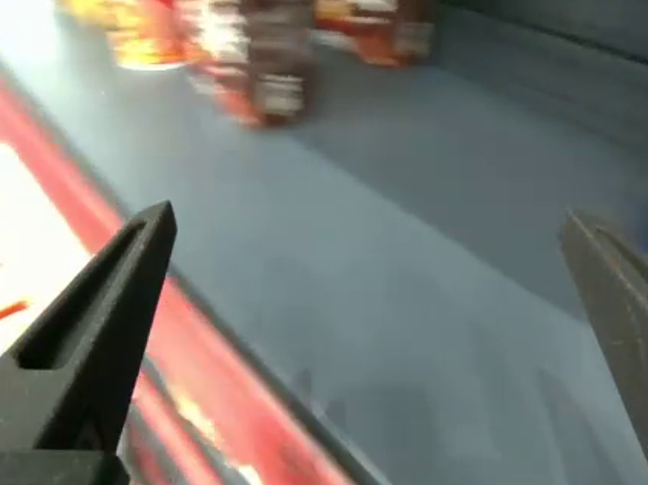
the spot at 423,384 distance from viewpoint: 0.23 m.
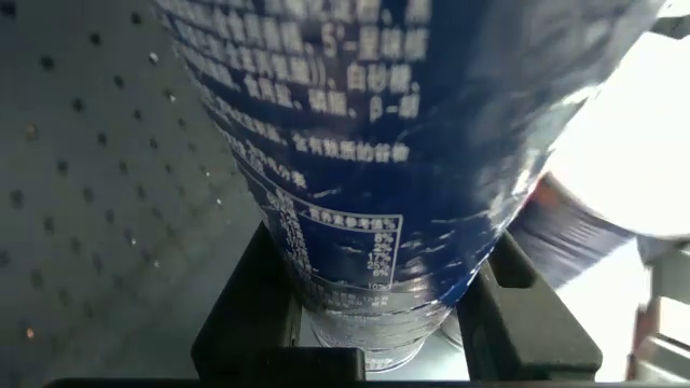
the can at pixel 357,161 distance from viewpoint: 0.04 m.
